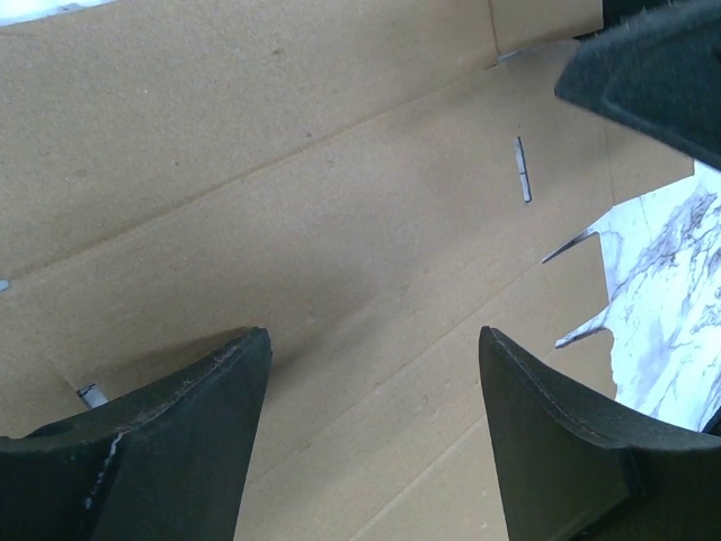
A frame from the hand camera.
farther from camera (the spot at pixel (488,60) vs the spot at pixel (144,204)) = spot at pixel (488,60)
camera-to-spot at pixel (160,67) distance (centimeters) = 12.7
the spot at pixel (603,82) camera distance (centimeters) = 11.9
the spot at pixel (61,344) camera depth (centimeters) = 12.6
lens-to-spot at pixel (409,348) distance (centimeters) = 19.0
distance the spot at pixel (488,60) to the spot at pixel (507,274) (centimeters) = 8.9
